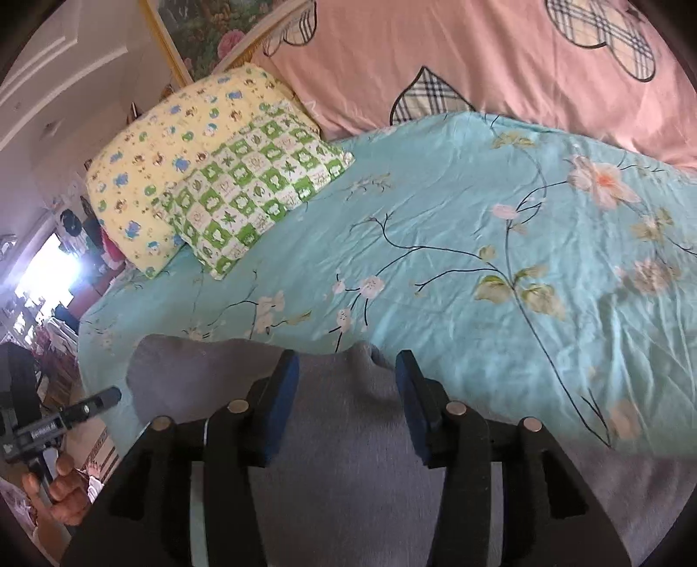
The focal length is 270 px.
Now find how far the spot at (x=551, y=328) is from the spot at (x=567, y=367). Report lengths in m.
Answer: My estimate is 0.031m.
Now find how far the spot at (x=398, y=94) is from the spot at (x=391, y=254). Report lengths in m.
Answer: My estimate is 0.352m.
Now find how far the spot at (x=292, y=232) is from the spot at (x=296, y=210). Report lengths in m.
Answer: My estimate is 0.052m.
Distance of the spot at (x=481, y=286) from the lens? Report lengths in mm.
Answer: 189mm from the camera.
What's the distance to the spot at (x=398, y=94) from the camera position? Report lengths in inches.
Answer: Looks like 15.2in.
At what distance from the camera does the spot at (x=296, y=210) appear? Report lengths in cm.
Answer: Maybe 40.7cm.
